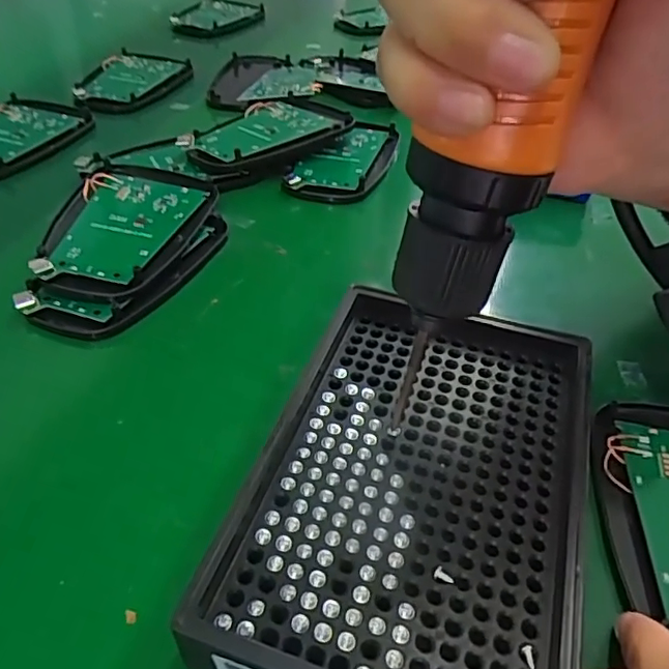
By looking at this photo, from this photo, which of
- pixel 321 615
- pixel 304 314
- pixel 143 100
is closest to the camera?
pixel 321 615

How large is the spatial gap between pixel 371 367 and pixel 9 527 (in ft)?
0.406

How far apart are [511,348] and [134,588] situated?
0.484 feet

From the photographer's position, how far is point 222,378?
0.226 meters

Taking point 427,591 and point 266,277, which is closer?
point 427,591

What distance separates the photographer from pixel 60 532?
17.6 cm

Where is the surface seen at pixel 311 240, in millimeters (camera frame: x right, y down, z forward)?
(-11, -46, 292)

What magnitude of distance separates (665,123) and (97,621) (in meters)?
0.186

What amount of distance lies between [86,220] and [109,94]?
0.589ft

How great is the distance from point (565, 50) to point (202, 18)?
516 mm

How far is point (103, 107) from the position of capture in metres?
0.402

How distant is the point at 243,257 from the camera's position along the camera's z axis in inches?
11.05

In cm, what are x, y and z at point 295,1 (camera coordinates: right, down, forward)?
(-4.4, -37.8, 67.1)

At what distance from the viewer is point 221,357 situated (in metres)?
0.234

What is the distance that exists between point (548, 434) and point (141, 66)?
411 mm

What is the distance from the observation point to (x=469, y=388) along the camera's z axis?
0.204 m

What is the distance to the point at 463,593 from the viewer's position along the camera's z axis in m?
0.152

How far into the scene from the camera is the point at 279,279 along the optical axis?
0.272 meters

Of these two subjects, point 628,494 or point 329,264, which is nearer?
point 628,494

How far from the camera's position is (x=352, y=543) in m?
0.161

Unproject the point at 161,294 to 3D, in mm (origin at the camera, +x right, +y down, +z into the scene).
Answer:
(-74, -17, 253)

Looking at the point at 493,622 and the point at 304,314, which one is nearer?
the point at 493,622

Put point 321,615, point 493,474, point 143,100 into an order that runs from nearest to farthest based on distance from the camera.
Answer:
1. point 321,615
2. point 493,474
3. point 143,100
